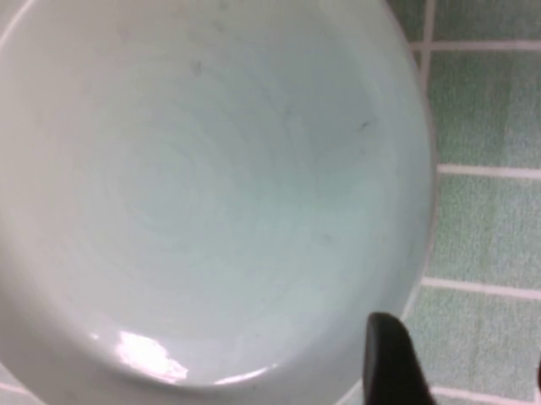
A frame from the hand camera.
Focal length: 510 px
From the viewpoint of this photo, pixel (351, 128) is 180 millimetres away.
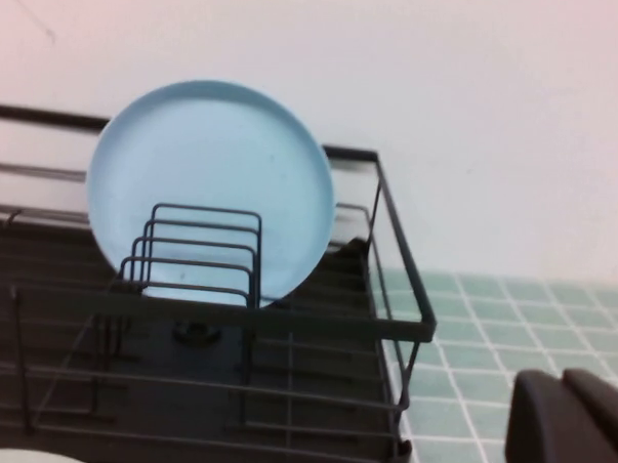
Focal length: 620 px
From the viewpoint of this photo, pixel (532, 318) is 550 millimetres away.
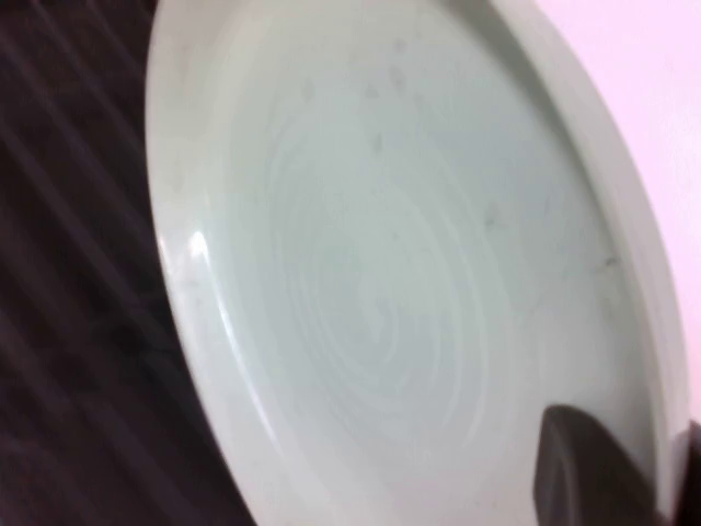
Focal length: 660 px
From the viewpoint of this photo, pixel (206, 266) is 228 millimetres away.
